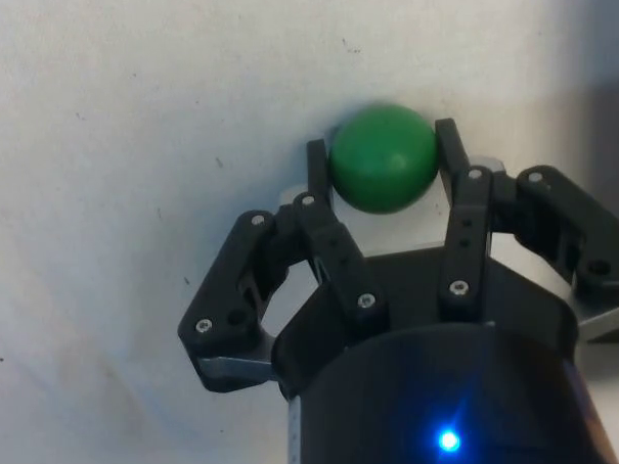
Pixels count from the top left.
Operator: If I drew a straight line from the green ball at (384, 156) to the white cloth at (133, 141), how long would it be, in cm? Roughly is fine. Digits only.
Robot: 10
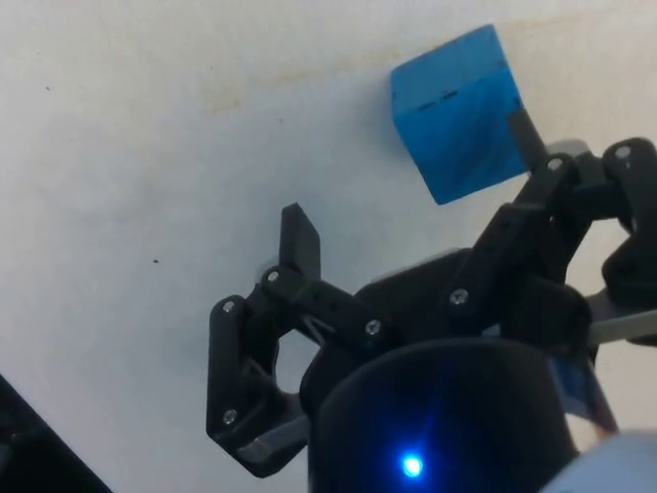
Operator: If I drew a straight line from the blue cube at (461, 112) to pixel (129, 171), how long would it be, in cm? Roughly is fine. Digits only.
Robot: 19
